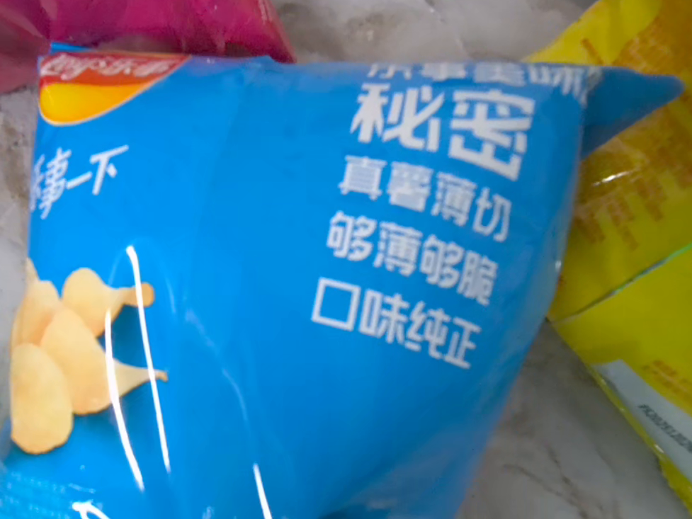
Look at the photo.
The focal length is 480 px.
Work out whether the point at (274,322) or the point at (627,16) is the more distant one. the point at (627,16)
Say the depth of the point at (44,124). 9.5 centimetres
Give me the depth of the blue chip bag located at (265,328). 7.8 centimetres
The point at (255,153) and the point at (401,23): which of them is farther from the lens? the point at (401,23)
